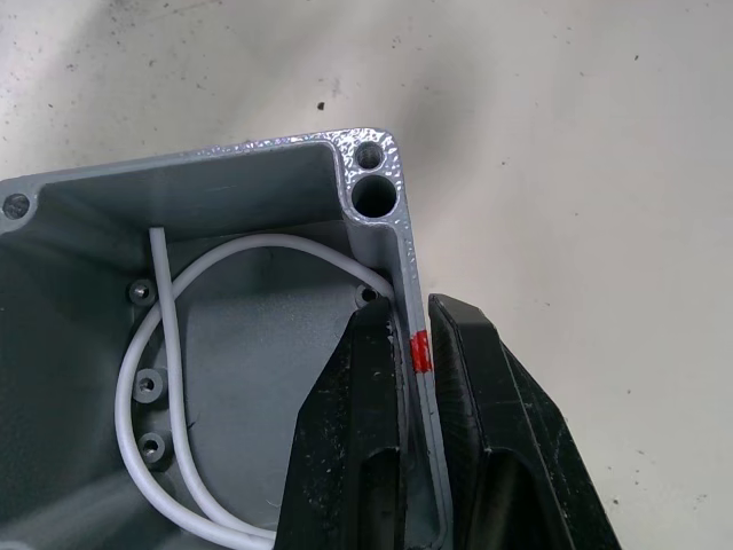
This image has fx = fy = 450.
[INFO] greater camera distance (the box at x=230, y=345, the surface at x=344, y=165): the box at x=230, y=345
[INFO] dist the surface at x=126, y=221 to the box at x=230, y=345: 39 mm
[INFO] range to the surface at x=510, y=18: 130 mm
[INFO] the surface at x=290, y=308 camera depth: 112 mm
[INFO] the surface at x=557, y=135 distance to camera: 125 mm
